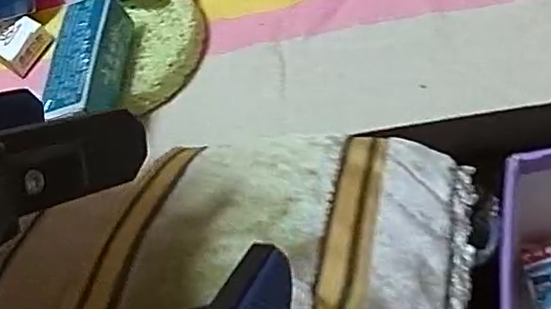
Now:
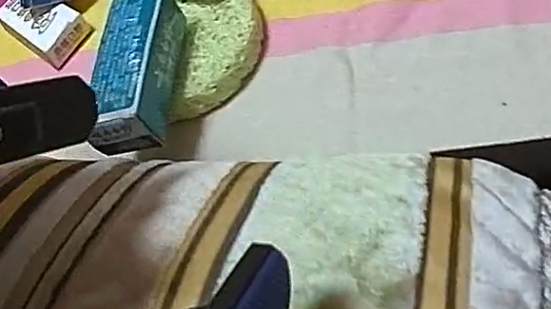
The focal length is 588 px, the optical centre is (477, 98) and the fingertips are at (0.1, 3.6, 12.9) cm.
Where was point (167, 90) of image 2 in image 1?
[115, 87]
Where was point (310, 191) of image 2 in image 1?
[231, 167]
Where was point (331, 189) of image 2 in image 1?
[250, 165]
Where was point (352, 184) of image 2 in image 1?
[270, 160]
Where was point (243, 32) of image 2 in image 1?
[184, 32]
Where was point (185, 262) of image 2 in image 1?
[111, 237]
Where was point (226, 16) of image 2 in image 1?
[170, 19]
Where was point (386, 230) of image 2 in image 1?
[295, 198]
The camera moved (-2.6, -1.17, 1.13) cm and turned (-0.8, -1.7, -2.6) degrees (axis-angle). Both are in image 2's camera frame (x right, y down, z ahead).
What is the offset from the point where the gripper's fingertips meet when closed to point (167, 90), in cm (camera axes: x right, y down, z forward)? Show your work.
Same point in image 1: (115, 87)
Lens distortion: too large to triangulate
Depth ≈ 21.6 cm
Right of the camera ≈ -12.6 cm
Down from the camera ≈ -0.4 cm
From the fingertips = (right, down, depth) - fingertips = (-12.6, -0.4, 21.6) - (0.1, 3.6, 12.9) = (-12.7, -4.0, 8.7) cm
Between the fingers? no
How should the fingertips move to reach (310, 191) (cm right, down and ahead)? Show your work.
Same point in image 1: (231, 167)
Lens distortion: too large to triangulate
Depth ≈ 17.4 cm
Right of the camera ≈ -5.1 cm
Down from the camera ≈ 2.9 cm
From the fingertips = (right, down, depth) - fingertips = (-5.1, 2.9, 17.4) - (0.1, 3.6, 12.9) = (-5.2, -0.7, 4.5) cm
Between the fingers? no
